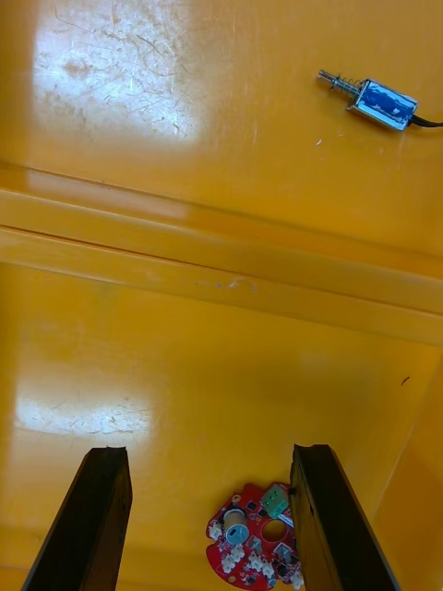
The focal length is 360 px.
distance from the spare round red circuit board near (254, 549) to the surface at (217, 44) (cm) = 33.0
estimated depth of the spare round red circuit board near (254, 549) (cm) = 26.5
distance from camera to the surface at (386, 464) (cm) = 26.1
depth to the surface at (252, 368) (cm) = 23.7
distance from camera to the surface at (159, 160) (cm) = 20.1
